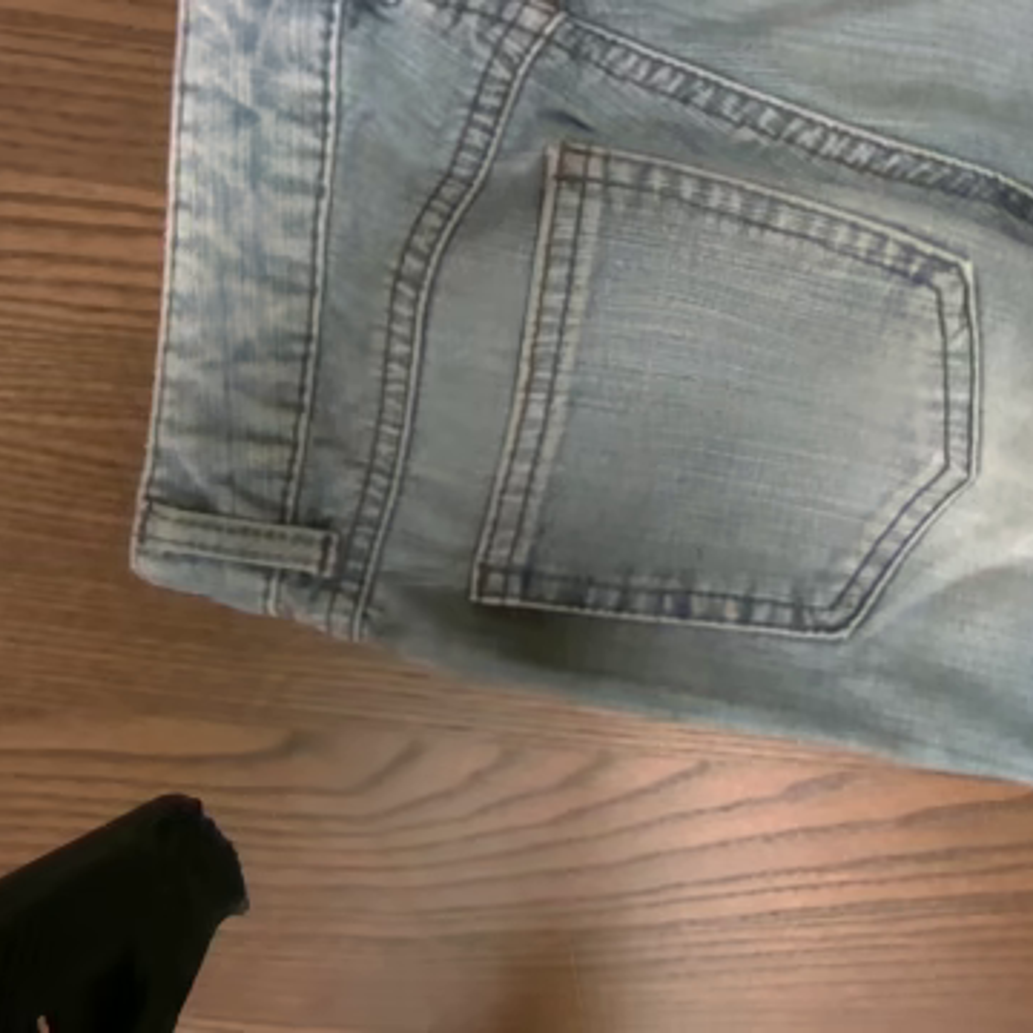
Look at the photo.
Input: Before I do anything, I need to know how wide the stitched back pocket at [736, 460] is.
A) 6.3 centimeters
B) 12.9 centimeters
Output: B)
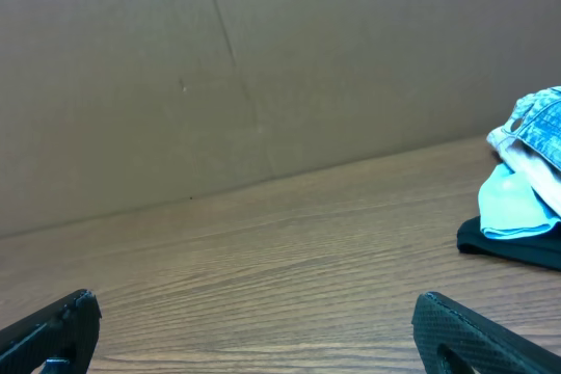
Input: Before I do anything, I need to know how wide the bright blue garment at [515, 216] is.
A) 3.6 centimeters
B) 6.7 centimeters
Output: B)
